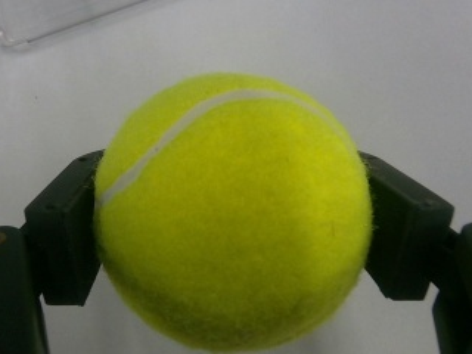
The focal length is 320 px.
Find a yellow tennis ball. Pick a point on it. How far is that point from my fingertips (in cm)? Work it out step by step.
Where the fingertips would meet: at (225, 195), depth: about 11.2 cm
Yellow tennis ball: at (233, 216), depth: about 6.5 cm
Forward = object depth - fingertip depth = 6.5 - 11.2 = -4.7 cm
Right of the fingertips: about -0.2 cm
Down from the fingertips: about 0.1 cm
Straight-line distance = sqrt(forward^2 + right^2 + down^2) = sqrt((-4.7)^2 + (-0.2)^2 + 0.1^2) = 4.7 cm
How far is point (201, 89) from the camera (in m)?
0.076
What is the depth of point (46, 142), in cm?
14.8
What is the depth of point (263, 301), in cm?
6.4
